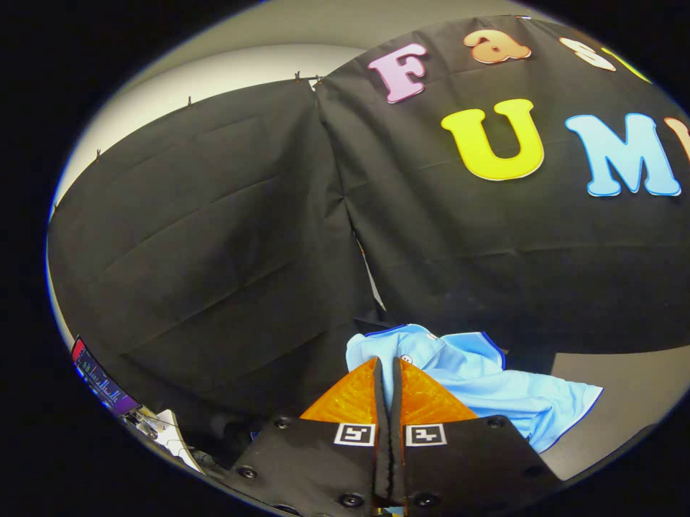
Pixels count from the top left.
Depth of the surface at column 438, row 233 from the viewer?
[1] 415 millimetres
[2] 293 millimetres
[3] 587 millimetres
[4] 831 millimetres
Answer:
4
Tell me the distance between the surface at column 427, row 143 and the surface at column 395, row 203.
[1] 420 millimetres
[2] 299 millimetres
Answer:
2
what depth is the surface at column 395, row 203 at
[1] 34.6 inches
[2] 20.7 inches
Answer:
1
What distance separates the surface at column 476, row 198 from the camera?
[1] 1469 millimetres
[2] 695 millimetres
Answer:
2
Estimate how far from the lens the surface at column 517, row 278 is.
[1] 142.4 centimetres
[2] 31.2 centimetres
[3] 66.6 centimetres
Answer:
3
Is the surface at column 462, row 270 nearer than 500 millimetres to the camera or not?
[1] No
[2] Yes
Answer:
1
